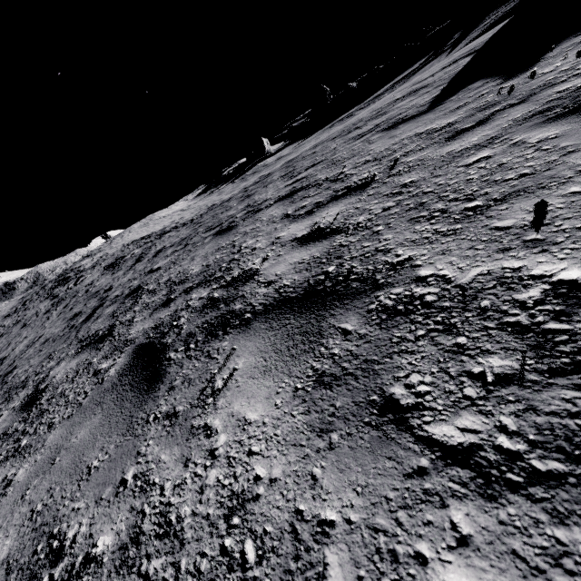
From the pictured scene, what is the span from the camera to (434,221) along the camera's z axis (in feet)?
6.12

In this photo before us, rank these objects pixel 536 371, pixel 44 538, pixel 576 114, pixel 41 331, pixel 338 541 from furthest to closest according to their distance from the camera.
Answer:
pixel 41 331 > pixel 576 114 > pixel 44 538 > pixel 536 371 > pixel 338 541

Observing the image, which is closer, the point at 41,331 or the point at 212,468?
the point at 212,468

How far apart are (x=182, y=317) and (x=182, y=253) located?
14.4ft

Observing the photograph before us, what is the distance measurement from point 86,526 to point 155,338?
180cm

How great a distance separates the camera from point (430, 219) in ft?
6.30

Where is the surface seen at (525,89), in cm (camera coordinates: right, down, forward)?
(255, -219, 316)

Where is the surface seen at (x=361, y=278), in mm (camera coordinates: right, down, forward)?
(435, -75, 1771)

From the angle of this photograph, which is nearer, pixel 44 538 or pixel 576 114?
pixel 44 538

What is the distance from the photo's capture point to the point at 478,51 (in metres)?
8.33

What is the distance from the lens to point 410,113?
228 inches

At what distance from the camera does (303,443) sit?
107 centimetres

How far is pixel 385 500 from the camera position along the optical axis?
792 millimetres

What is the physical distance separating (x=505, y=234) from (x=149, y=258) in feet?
38.7

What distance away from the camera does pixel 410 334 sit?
121 cm

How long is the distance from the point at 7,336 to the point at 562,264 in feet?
69.4

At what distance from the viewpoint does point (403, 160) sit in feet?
11.2

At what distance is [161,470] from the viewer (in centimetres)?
135

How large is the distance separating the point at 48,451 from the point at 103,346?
6.39 feet

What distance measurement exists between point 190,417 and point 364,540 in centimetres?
109

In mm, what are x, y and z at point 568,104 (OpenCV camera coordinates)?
(2153, -1437, 2248)

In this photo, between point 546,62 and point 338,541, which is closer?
point 338,541

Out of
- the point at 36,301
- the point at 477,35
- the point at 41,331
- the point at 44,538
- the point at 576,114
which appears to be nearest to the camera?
the point at 44,538
